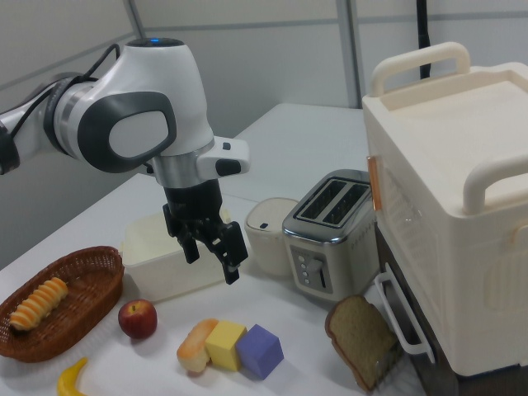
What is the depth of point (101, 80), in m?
0.56
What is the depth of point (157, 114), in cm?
55.8
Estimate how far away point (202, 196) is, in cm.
66.0
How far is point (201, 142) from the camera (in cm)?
62.6
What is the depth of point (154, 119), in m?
0.56
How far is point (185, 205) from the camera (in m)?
0.66
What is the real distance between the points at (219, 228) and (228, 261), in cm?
4.9
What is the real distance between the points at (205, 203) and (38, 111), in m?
0.23
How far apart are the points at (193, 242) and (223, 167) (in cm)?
18.6
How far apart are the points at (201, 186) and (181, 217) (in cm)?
5.2
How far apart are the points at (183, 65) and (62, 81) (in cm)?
15.4
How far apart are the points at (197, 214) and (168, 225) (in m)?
0.12
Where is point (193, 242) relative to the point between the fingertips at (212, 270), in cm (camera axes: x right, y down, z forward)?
-3.1, -4.1, 1.6
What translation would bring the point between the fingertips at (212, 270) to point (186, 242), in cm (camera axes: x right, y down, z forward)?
-4.1, -4.1, 0.6
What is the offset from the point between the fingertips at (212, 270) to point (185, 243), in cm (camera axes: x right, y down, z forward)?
-4.2, -4.0, 0.6
